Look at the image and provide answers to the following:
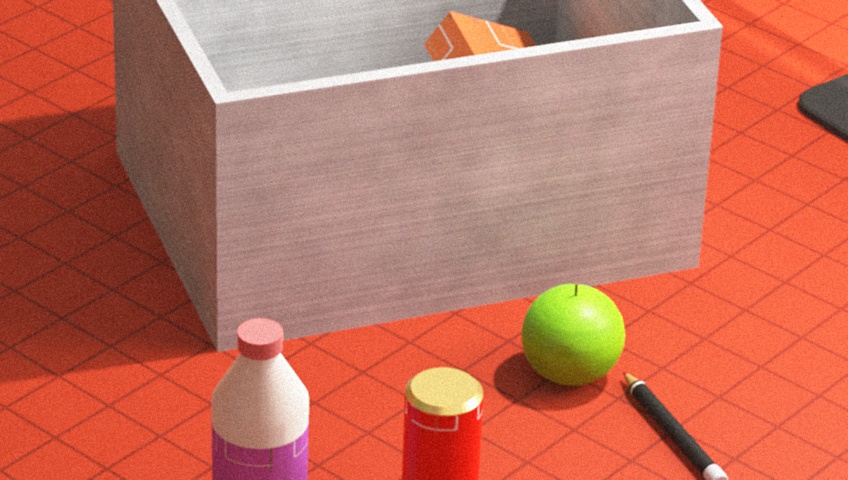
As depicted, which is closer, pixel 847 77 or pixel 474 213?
pixel 474 213

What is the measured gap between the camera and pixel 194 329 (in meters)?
2.31

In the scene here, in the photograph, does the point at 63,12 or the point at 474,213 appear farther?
the point at 63,12

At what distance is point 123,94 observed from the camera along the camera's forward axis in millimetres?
2460

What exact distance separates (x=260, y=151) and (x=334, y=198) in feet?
0.25

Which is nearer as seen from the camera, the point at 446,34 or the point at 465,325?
the point at 465,325

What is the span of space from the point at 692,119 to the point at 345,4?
0.34 meters

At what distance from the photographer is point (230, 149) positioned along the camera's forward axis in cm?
219.3

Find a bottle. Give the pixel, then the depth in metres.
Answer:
[260,411], 2.001 metres

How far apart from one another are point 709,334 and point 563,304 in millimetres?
154

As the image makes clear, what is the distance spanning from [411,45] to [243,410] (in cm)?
62.5

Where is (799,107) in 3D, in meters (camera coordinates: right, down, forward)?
(0.326, -0.115, 2.615)

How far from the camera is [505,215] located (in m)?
2.31

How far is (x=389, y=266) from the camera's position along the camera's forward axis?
7.547ft

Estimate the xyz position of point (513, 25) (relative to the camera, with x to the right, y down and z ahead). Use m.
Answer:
(0.077, -0.184, 2.576)

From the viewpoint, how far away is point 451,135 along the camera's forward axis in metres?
2.25

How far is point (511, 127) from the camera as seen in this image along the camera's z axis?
2.27 metres

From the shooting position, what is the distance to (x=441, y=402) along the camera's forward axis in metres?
2.02
